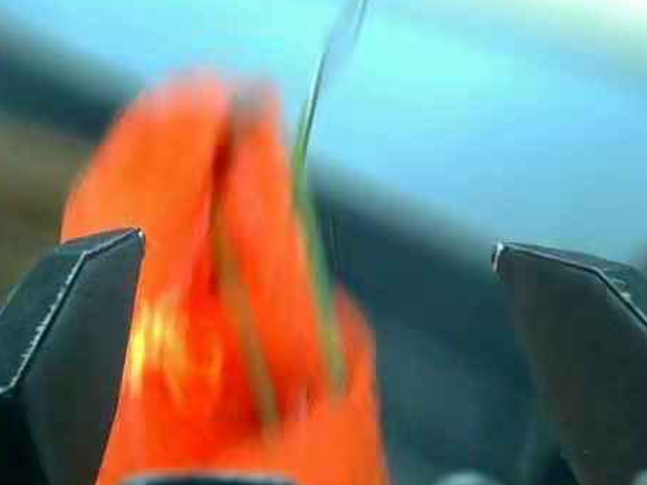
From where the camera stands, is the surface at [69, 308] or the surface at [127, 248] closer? the surface at [69, 308]
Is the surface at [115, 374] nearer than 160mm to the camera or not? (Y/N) Y
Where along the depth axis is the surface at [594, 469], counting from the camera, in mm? roughly 81mm
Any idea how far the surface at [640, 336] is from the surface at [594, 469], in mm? roughly 22mm
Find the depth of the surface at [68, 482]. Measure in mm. roughly 67mm
